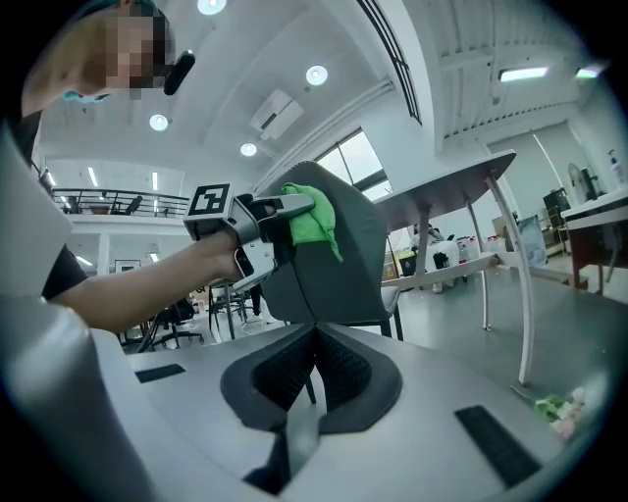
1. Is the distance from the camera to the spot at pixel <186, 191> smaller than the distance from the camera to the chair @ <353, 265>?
No
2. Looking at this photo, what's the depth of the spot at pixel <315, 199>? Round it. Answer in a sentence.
The spot at pixel <315, 199> lies at roughly 0.25 meters from the camera.
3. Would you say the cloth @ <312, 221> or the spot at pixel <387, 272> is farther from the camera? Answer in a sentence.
In this photo, of the cloth @ <312, 221> and the spot at pixel <387, 272>, the more distant one is the spot at pixel <387, 272>.
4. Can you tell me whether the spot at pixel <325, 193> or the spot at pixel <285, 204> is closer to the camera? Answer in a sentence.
Weighing the spot at pixel <325, 193> against the spot at pixel <285, 204> for camera distance, the nearer is the spot at pixel <285, 204>.
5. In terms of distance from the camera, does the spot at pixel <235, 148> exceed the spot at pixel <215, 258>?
Yes
